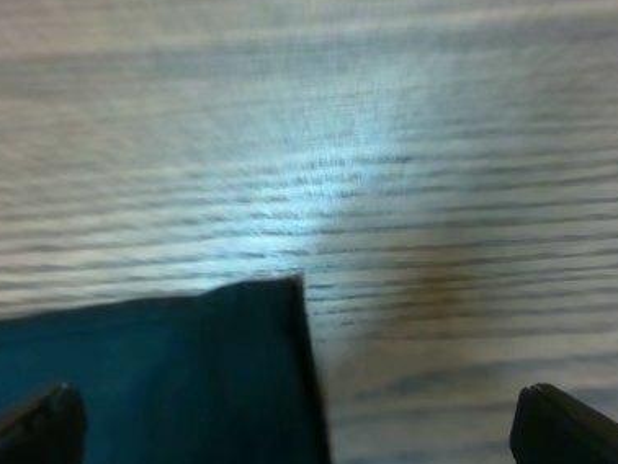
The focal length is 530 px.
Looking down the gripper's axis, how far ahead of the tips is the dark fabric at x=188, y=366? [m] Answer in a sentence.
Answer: Ignoring sideways offset, the dark fabric at x=188, y=366 is ahead of the fingertips along the tool axis by 0.043 metres.
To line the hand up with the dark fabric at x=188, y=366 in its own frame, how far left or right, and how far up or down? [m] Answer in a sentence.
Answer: It's 0.030 metres left and 0.026 metres down in the gripper's frame.
